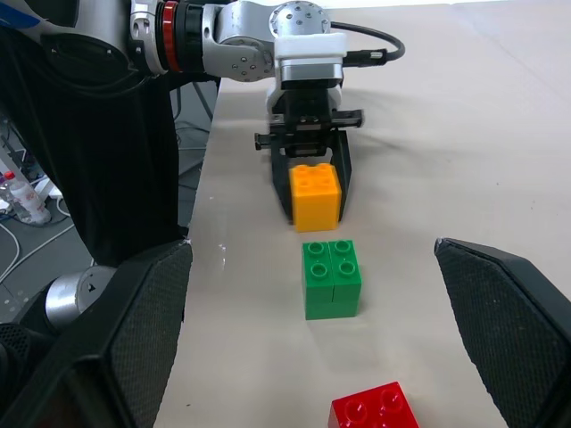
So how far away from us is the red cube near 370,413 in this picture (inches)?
5.4 in
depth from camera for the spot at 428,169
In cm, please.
29.3 cm
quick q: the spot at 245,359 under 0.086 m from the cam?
no
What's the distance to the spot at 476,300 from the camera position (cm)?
8.1 cm
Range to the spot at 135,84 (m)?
0.315 m
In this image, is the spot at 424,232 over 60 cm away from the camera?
no
